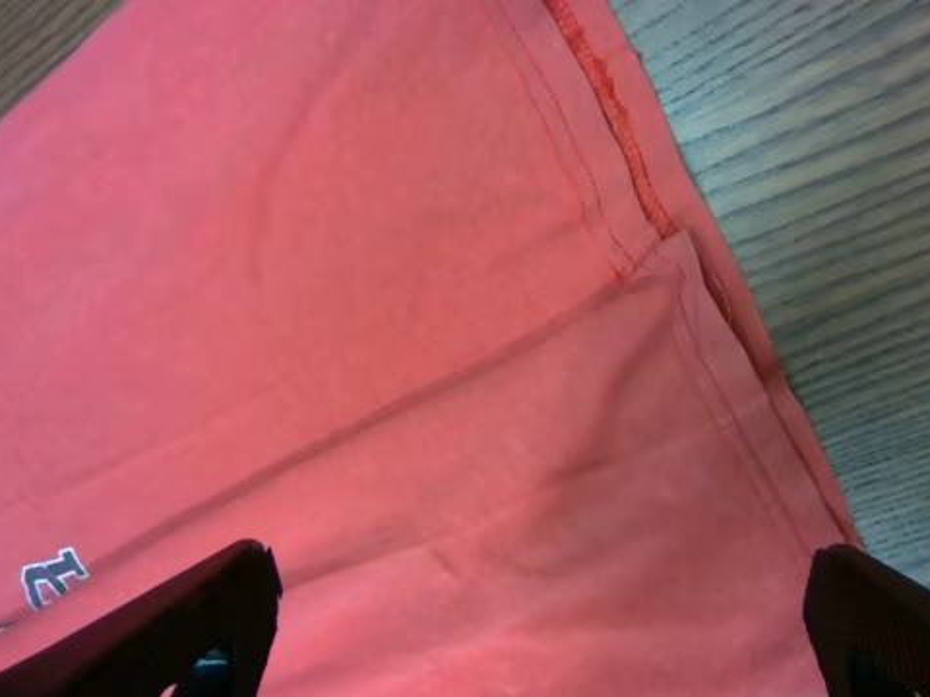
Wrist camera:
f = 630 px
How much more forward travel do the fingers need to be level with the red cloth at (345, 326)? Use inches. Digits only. 6.2
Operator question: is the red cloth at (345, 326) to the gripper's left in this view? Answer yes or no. yes
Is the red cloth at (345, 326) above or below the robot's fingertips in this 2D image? above
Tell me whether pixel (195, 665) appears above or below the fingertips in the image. below
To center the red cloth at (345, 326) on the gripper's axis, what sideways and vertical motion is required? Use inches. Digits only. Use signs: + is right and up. -3.1, -1.0
